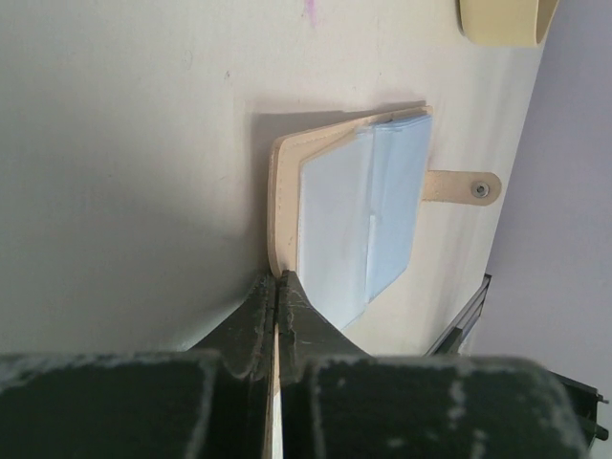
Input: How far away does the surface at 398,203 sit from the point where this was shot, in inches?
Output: 9.1 inches, roughly.
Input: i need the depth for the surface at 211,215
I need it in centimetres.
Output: 12.1 centimetres, roughly.
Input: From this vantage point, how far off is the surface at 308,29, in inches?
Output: Somewhere near 5.4 inches.
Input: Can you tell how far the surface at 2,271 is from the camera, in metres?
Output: Approximately 0.076 metres.
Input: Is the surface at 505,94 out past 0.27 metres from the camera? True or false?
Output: true
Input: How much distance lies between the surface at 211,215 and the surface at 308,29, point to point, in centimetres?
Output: Close to 7.1 centimetres.
